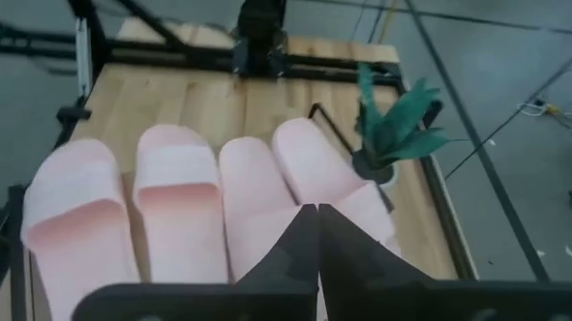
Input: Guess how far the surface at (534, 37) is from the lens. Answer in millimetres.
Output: 2963
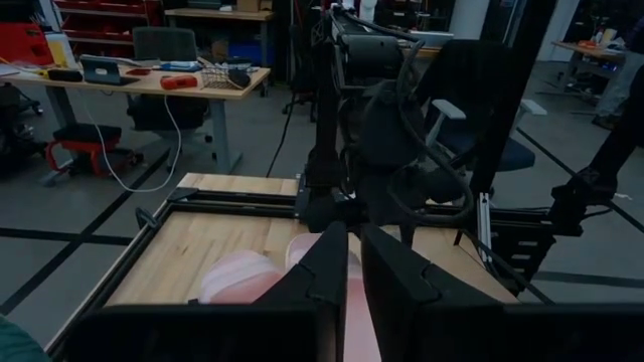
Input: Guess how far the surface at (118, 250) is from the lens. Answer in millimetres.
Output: 1933
